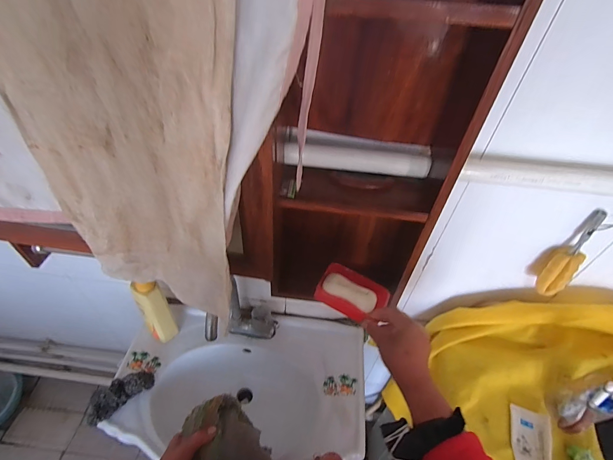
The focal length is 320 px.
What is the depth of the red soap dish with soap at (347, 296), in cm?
53.6
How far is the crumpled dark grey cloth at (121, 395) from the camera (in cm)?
71.9
